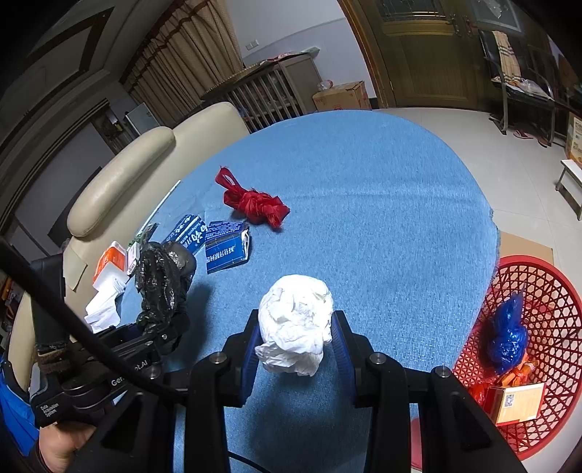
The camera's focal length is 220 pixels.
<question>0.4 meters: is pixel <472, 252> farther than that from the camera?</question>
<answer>No</answer>
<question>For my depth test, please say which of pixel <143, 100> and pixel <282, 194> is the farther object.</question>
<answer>Pixel <143, 100></answer>
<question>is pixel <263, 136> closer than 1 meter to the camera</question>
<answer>Yes</answer>
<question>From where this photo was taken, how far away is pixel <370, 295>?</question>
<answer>0.186 meters</answer>
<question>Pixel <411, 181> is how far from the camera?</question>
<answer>0.249 meters</answer>
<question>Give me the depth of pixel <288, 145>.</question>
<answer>0.477 meters</answer>
